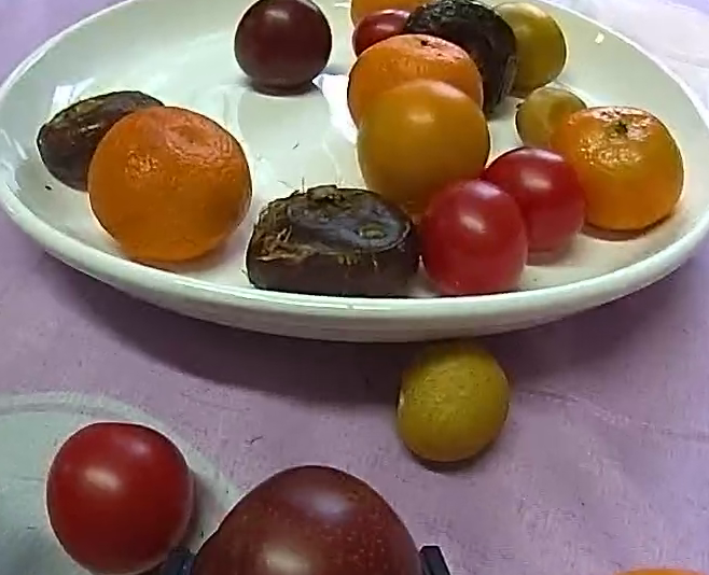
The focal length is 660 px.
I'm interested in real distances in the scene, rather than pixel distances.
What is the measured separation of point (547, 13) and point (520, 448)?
8.69 inches

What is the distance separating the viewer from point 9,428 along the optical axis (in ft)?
0.48

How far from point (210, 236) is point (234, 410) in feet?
0.15

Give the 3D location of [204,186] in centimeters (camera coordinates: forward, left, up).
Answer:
(16.3, 3.7, 2.6)

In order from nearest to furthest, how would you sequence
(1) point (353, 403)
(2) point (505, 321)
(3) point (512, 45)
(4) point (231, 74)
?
1. (2) point (505, 321)
2. (1) point (353, 403)
3. (3) point (512, 45)
4. (4) point (231, 74)

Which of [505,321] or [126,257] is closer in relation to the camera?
[505,321]

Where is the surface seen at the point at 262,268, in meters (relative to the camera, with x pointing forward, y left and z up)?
(0.154, 0.021, 0.005)

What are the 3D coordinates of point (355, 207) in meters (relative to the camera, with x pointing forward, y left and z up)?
(0.163, 0.000, 0.020)

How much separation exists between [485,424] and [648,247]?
0.269ft

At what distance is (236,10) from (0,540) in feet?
0.85

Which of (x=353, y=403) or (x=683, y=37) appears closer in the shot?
(x=353, y=403)

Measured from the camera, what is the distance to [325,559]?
9.2cm

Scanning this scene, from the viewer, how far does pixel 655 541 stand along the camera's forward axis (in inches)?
5.16

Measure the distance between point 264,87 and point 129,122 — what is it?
0.339ft

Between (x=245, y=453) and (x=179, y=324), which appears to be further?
(x=179, y=324)

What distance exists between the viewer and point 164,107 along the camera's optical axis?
0.17m

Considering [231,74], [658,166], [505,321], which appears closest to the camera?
[505,321]

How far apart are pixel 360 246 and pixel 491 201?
0.04 m

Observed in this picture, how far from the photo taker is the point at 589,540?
132 mm

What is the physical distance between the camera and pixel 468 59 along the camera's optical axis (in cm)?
21.0

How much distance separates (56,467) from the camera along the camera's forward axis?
0.382 feet

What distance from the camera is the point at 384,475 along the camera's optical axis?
143 millimetres

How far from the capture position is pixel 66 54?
244 millimetres
